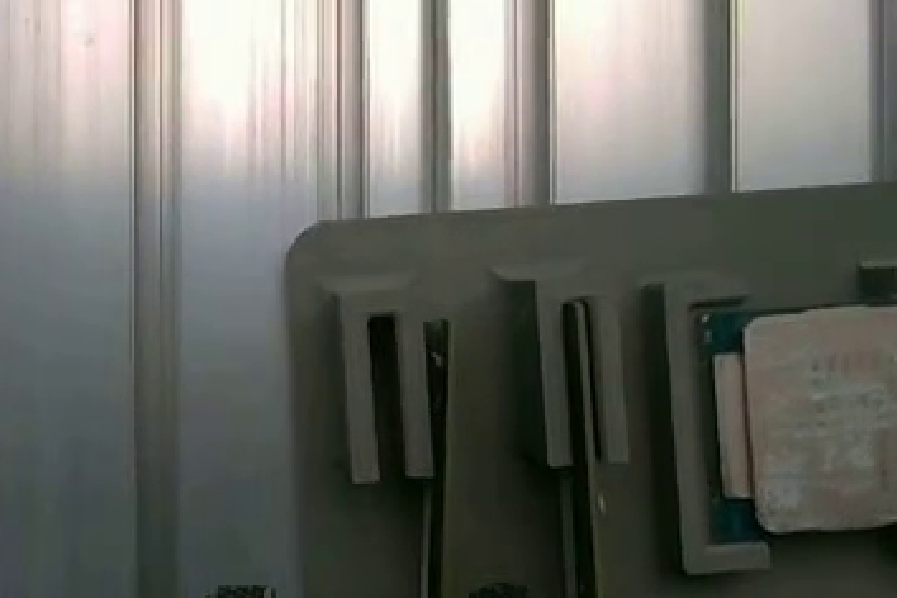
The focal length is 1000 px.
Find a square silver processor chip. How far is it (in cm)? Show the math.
Location: (845, 381)
Edges: (841, 307), (854, 527)
Size in the image = √((854 - 841)² + (527 - 307)²) = 220 px
Actual size ≈ 4.3 cm
Distance = focal length × actual size / size in the image = 1000 × 4.3 / 220 = 19.5 cm
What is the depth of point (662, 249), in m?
0.205
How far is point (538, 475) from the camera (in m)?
0.202
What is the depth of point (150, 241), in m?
0.211
